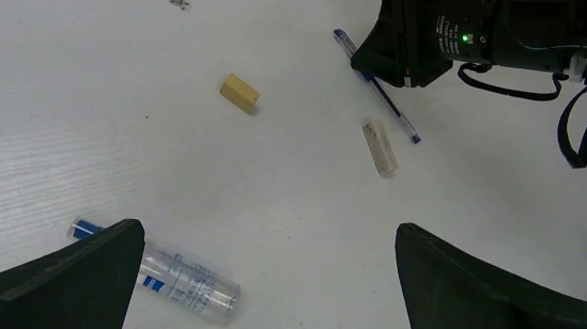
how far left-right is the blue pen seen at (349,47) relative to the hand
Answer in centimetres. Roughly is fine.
right 8 centimetres

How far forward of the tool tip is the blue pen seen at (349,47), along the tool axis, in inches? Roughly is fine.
~12 inches

